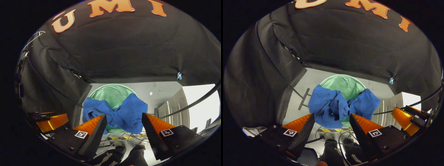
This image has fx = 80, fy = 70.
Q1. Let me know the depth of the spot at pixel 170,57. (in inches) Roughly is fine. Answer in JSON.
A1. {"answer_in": 22}

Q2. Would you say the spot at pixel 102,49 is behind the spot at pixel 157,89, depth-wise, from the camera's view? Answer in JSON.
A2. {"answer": false}

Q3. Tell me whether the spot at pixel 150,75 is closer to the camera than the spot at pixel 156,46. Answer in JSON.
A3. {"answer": false}

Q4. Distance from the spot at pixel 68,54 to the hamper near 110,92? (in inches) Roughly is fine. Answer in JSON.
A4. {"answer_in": 28}

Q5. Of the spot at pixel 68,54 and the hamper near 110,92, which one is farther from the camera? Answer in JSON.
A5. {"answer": "spot at pixel 68,54"}

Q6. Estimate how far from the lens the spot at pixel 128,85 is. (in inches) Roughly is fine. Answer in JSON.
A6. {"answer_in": 39}

